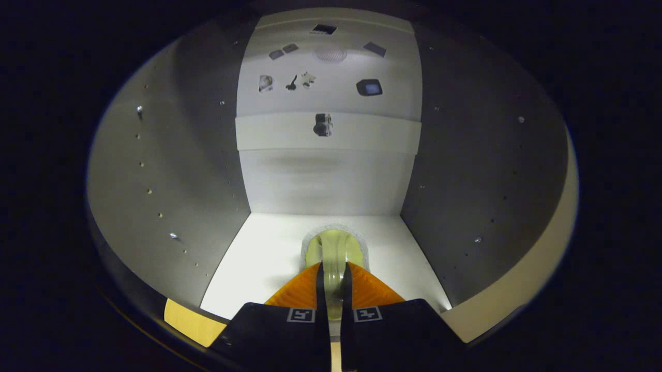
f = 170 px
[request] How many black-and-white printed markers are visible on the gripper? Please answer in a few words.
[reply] Two printed markers.
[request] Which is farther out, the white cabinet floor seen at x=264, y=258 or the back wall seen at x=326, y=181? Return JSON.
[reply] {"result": "back wall"}
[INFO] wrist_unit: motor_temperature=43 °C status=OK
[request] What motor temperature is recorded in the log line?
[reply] The recorded motor temperature is 43 °C.
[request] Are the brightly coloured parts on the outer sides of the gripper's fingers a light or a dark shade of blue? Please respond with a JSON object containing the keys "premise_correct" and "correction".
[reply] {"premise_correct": false, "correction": "The brightly coloured parts of the gripper's fingers are orange, not blue."}
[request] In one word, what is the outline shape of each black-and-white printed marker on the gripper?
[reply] Square
